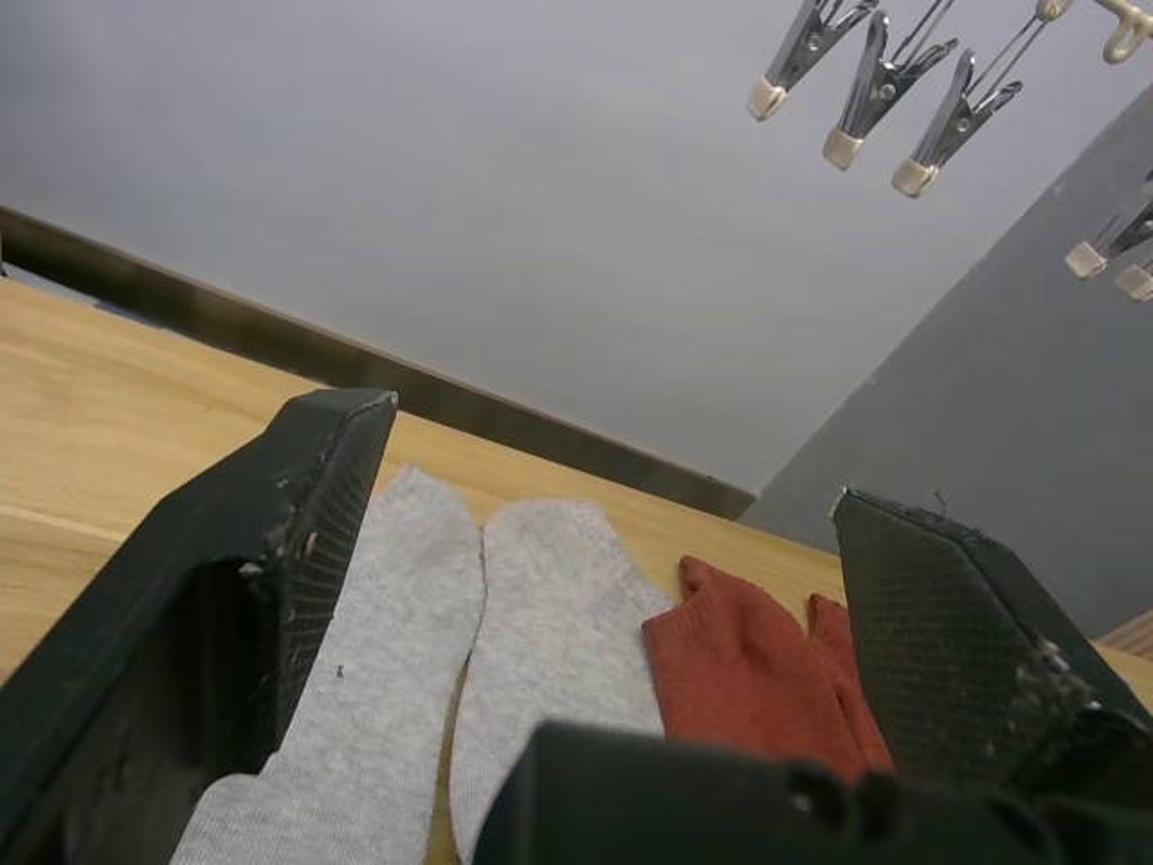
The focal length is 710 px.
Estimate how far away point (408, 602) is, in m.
0.25
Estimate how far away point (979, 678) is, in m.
0.07
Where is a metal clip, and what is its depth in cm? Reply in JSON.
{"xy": [815, 35], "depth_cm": 25.8}
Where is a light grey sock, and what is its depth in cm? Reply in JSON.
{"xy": [559, 653], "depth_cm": 25.3}
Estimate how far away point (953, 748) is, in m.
0.07
